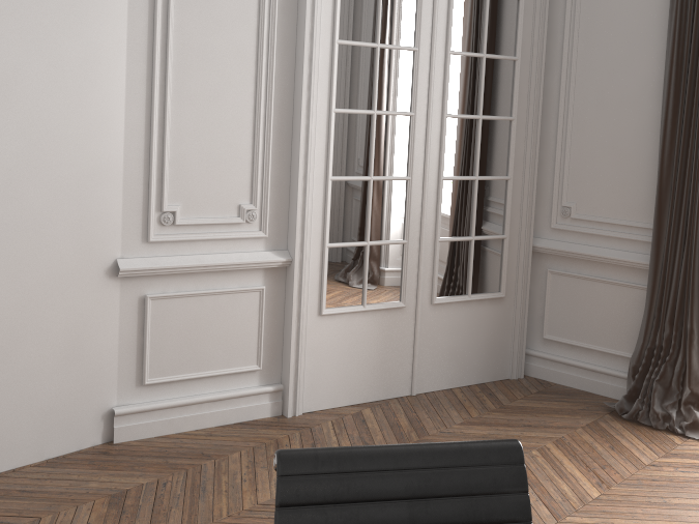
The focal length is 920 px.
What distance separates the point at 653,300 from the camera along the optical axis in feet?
15.6

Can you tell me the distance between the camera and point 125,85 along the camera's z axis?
12.8 feet

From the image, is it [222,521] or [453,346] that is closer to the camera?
[222,521]

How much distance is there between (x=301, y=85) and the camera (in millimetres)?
4281

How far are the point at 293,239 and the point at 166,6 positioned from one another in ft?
4.06

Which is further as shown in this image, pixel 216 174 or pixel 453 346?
pixel 453 346

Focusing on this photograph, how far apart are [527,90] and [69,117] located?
2.56 m

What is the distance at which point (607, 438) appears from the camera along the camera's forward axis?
14.7 feet

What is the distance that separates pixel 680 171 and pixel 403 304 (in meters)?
1.59

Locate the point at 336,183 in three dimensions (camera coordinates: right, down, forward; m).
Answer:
(-0.07, -0.39, 4.50)

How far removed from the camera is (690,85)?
4554 millimetres

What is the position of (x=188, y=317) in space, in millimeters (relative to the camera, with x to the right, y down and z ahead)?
(-735, 250, 4254)

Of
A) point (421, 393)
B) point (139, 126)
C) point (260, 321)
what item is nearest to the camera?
point (139, 126)

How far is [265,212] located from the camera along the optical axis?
4366 millimetres

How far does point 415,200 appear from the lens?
15.7 feet

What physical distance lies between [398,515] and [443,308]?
336 cm

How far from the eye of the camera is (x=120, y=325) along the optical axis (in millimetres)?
4092

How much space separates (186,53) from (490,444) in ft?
9.13

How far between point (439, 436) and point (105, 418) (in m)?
1.53

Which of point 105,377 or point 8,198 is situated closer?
point 8,198

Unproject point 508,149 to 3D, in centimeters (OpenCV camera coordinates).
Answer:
(89, -63, 508)

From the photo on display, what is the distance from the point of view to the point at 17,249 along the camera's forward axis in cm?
367

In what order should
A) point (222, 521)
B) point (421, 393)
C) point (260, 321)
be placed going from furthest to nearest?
1. point (421, 393)
2. point (260, 321)
3. point (222, 521)
